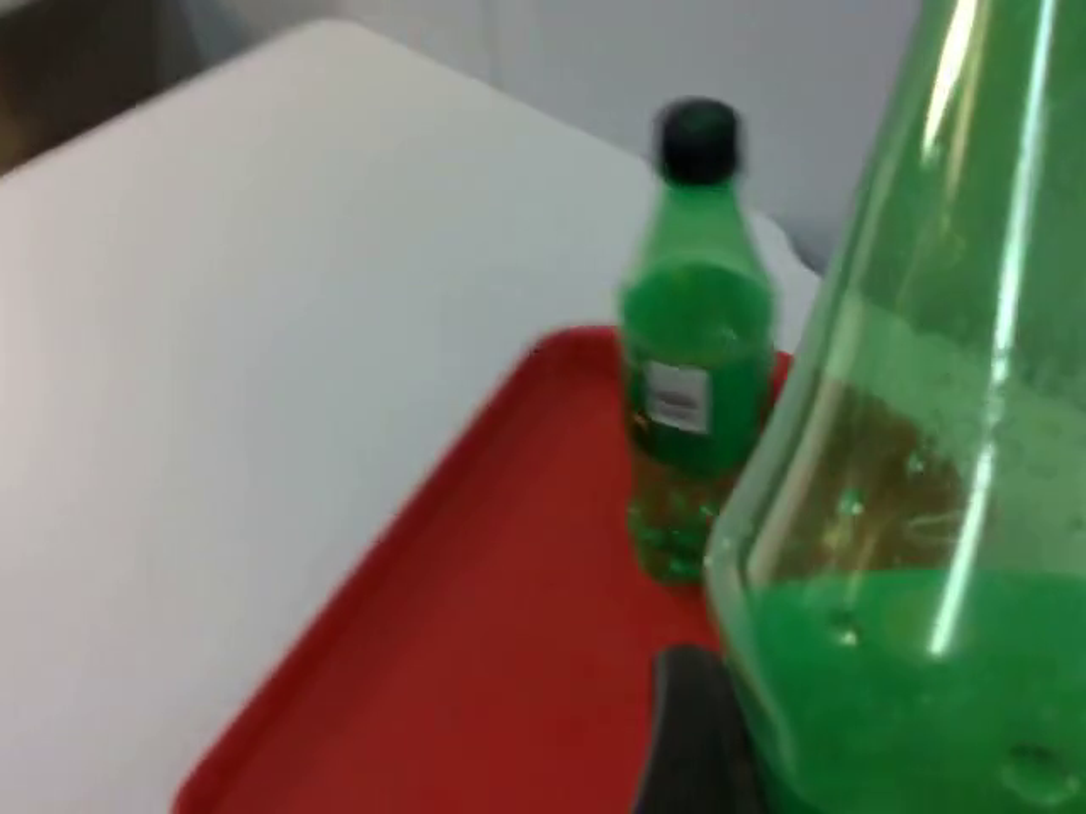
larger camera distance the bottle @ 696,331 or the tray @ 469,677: The tray.
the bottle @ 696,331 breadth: 5.8 cm.
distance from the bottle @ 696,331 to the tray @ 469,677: 20.2 cm.
